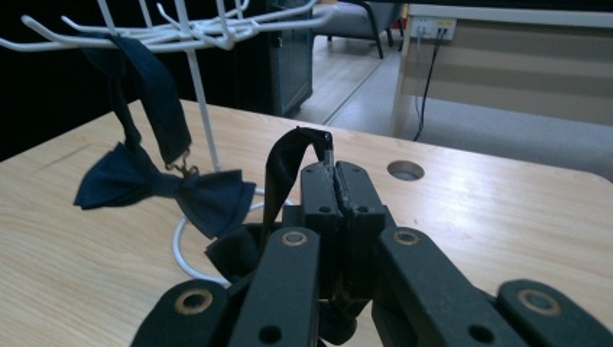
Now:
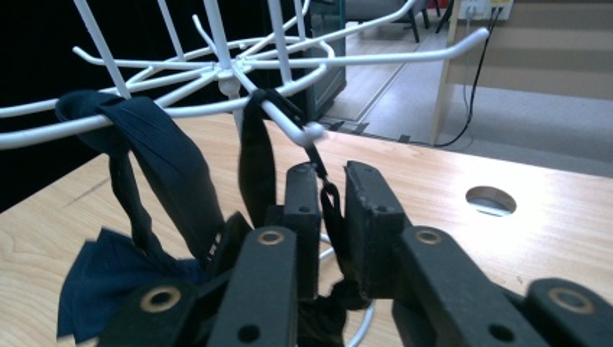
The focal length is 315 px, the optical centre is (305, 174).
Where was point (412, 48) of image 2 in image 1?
[376, 63]
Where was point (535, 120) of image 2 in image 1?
[480, 132]
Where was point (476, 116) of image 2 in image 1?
[429, 127]
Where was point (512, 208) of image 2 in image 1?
[420, 176]
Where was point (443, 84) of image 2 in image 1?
[398, 95]
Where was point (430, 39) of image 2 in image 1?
[393, 56]
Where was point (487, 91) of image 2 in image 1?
[438, 103]
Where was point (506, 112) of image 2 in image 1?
[456, 124]
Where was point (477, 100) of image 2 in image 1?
[431, 112]
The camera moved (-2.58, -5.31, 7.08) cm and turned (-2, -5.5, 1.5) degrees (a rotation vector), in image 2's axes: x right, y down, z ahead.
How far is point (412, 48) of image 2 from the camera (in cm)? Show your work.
Same point in image 1: (376, 63)
Lens distortion: small
Without the rotation = (376, 63) rotated by (2, 5.5, -1.5) degrees = (407, 45)
Disparity in x = 407 − 412 = -5 px, too small to triangulate
Estimated depth ≈ 275.9 cm
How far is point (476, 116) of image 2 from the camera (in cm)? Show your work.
Same point in image 1: (429, 127)
Lens distortion: small
Without the rotation = (429, 127) rotated by (2, 5.5, -1.5) degrees = (465, 110)
Disparity in x = 465 − 476 = -11 px
Pixels from centre = 465 − 305 = 160 px
Depth = (focal length × move right − pixels from centre × move ahead) / disparity = (315 × (-2.58) − 160 × 7.08) / (-11) = (-812.7 − 1132.8) / (-11) = -1945.5 / (-11) = 176.9 cm
